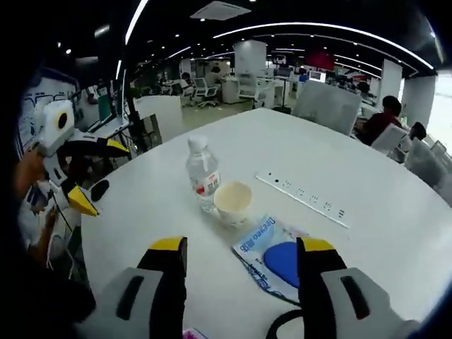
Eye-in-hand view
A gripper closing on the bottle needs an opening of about 57 mm.
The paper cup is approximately 63 mm in width.
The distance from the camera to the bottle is 264 mm.
